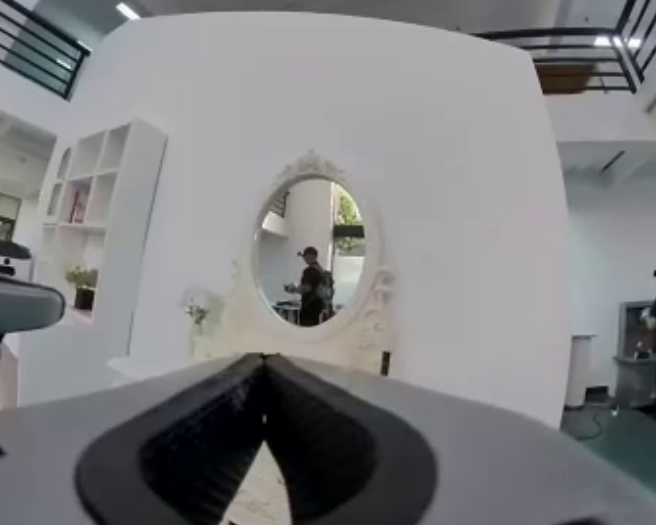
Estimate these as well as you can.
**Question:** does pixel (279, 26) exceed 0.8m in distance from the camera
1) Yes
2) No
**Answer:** 1

